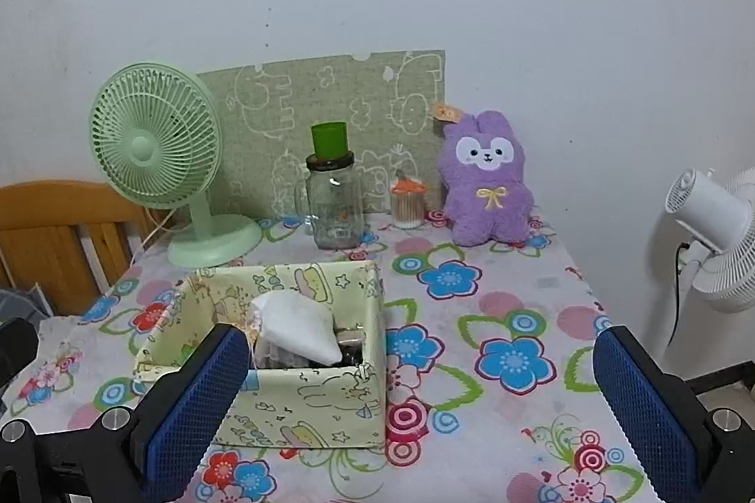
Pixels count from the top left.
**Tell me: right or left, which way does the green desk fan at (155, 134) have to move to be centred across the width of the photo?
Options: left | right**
right

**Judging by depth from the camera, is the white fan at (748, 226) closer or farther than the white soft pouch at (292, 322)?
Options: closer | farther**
farther

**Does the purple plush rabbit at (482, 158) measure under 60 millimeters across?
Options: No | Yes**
No

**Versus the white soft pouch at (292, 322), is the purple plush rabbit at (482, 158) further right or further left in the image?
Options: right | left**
right

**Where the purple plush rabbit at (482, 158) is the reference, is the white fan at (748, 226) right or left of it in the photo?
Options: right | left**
right

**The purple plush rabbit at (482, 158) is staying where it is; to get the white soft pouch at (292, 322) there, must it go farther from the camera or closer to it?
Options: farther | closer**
farther

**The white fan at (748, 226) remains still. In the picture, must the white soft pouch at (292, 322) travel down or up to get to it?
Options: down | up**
up

